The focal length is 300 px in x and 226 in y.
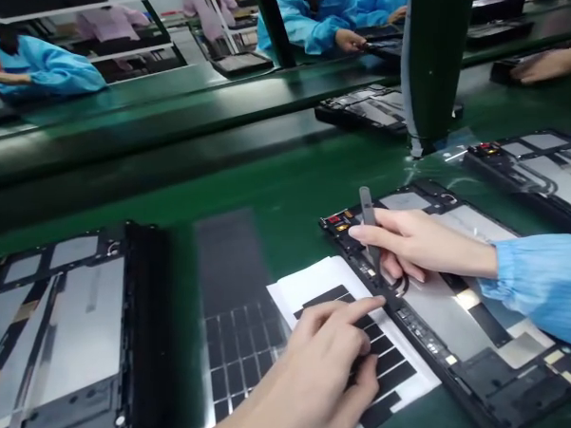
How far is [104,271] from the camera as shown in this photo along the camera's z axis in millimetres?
318

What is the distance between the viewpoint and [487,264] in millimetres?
189

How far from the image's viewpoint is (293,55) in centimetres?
83.7

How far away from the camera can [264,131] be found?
62.2 centimetres

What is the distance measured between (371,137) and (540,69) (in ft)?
1.209

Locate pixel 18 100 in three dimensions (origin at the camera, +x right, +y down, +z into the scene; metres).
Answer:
(-0.785, -0.458, 1.006)

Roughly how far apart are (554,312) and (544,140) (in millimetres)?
314

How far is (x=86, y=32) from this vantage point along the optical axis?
128.17 inches

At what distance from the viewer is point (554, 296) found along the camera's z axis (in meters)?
0.156

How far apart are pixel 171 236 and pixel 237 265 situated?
11.1 cm

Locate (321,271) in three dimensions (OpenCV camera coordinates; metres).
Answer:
(0.038, 0.075, 0.302)

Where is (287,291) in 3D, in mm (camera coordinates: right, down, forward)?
(4, 97, 297)

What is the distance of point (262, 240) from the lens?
1.184 ft

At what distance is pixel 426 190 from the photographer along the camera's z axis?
0.314 metres

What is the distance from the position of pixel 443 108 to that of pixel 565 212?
0.205 m

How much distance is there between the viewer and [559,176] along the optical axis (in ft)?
0.910

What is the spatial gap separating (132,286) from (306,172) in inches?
11.26

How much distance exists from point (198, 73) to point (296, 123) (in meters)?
2.350
